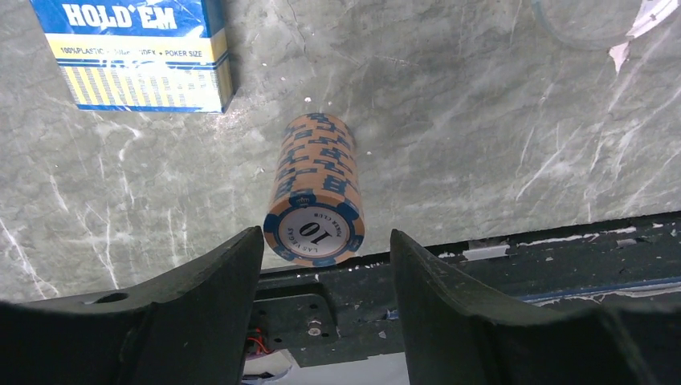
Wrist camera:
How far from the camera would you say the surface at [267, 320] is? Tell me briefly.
It's about 275mm away.
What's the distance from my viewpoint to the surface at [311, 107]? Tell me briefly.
That's 176mm.
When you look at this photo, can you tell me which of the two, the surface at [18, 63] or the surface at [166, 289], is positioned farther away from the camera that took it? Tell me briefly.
The surface at [18, 63] is further away.
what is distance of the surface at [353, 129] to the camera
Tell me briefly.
I'd say 184mm.
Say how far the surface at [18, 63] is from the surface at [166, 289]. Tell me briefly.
Looks like 160mm.
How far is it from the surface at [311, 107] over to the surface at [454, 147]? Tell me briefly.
Roughly 81mm.
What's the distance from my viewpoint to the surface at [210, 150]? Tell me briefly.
Roughly 190mm from the viewpoint.
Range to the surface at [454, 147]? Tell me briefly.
191mm, roughly.
